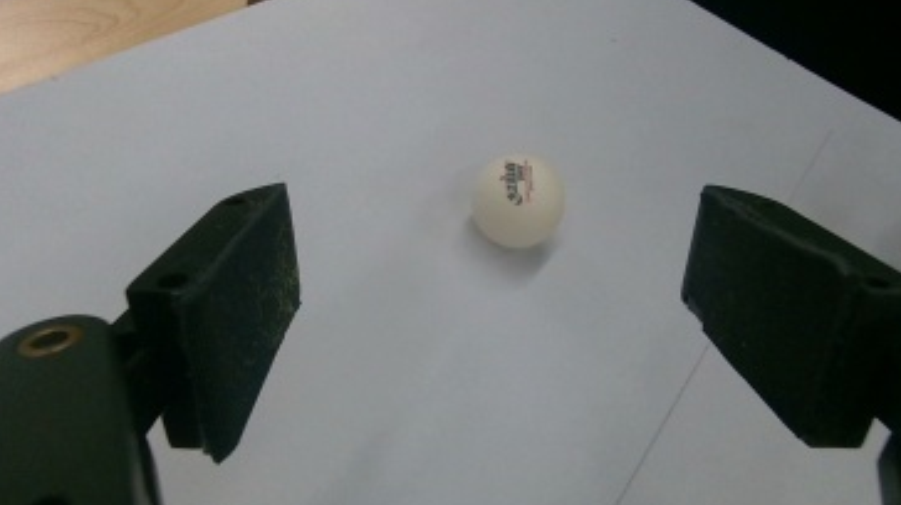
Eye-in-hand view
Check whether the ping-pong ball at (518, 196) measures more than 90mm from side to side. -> no
